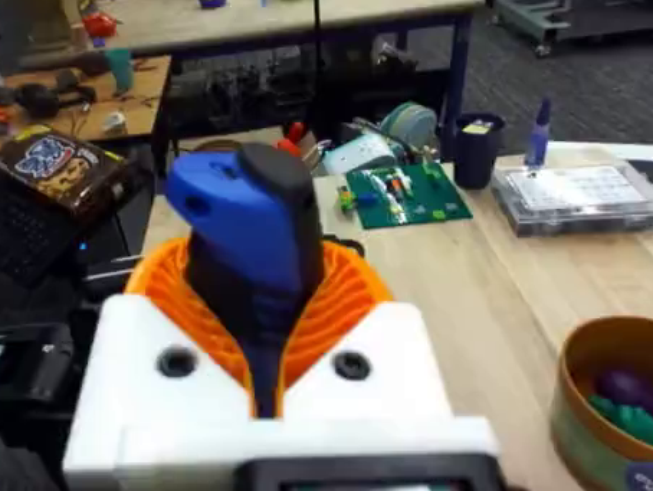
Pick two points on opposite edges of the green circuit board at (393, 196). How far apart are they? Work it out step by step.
Physical size ≈ 16.3 cm
Edge pixels: (356, 200), (456, 190)
Size in the image = sqrt((456 - 356)^2 + (200 - 190)^2) = 100 px
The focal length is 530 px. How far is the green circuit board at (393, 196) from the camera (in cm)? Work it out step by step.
Distance = focal length * physical size / size in the image = 530 * 16.3 / 100 = 86.4 cm
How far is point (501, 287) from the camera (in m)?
0.672
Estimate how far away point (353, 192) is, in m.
0.895
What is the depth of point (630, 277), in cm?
65.7
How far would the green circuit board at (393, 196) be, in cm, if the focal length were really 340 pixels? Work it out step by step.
Distance = focal length * physical size / size in the image = 340 * 16.3 / 100 = 55.4 cm
